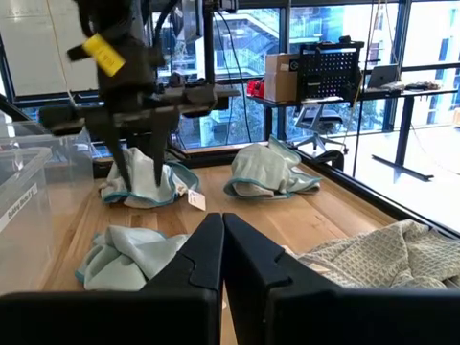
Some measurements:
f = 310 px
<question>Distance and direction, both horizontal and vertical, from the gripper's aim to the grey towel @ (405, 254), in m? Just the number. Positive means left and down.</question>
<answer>(-0.221, 0.149)</answer>
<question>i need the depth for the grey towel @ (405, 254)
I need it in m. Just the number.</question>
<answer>0.342</answer>
